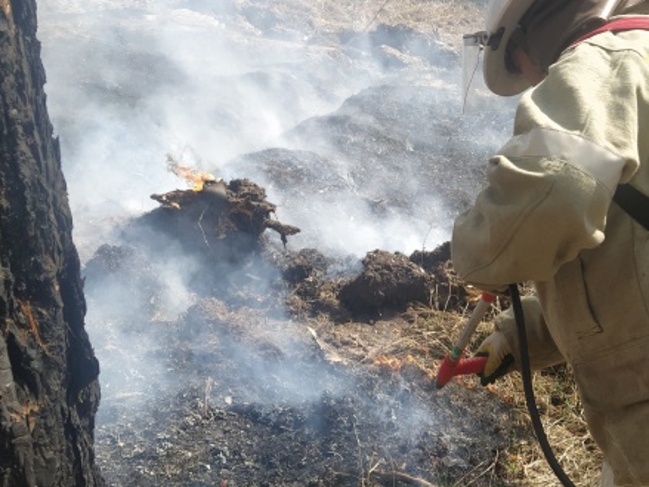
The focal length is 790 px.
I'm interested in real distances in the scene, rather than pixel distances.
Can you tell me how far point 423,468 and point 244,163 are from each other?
4.25m

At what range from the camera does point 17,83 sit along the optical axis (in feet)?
5.35

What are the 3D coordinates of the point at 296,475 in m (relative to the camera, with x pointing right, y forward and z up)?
(-0.13, 3.58, -1.06)

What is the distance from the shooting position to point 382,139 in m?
8.29

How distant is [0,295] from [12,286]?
8cm

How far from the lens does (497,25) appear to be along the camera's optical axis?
2.42 meters

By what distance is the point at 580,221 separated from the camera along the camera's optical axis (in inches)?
66.4

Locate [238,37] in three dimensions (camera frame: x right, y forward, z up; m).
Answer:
(-1.28, 12.14, 3.08)

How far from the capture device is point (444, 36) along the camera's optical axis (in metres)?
13.0

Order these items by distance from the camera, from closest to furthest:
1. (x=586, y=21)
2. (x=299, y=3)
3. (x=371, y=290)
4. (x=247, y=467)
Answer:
(x=586, y=21)
(x=247, y=467)
(x=371, y=290)
(x=299, y=3)

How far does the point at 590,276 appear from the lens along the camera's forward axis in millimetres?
1927

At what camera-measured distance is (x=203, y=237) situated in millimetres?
5626

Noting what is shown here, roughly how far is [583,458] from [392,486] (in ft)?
3.20

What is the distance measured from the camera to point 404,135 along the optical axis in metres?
8.43

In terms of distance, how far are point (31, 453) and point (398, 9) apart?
13.7 metres

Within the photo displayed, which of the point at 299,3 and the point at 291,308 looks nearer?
the point at 291,308

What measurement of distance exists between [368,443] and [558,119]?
2441 millimetres

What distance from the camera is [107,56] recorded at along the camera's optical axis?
9.81 m

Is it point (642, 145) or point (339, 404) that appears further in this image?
point (339, 404)

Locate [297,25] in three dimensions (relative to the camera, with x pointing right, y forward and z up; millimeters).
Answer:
(-418, 12982, 3491)

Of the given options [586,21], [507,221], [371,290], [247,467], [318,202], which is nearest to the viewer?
[507,221]

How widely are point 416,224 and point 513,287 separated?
5.00 metres

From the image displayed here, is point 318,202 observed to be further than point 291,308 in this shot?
Yes
